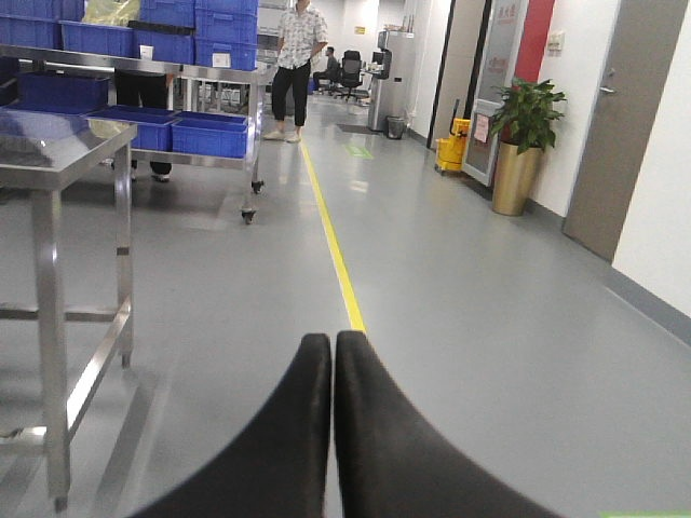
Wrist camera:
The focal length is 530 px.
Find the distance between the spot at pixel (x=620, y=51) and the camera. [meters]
~3.287 meters
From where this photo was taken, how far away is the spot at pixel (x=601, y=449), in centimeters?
~160.5 centimeters
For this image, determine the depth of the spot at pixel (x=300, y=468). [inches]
~2.6 inches
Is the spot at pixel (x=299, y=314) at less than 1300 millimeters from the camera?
no
